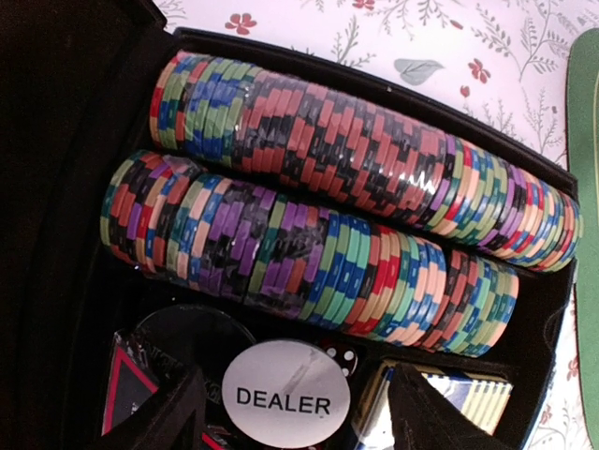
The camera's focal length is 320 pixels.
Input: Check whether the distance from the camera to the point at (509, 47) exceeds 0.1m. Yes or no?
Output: yes
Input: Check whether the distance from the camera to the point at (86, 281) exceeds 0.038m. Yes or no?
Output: yes
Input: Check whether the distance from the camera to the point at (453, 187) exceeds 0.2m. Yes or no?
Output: no
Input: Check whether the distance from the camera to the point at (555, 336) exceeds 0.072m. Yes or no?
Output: yes
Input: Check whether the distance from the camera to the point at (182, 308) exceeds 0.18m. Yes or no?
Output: no
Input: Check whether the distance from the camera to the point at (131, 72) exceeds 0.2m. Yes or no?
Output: no
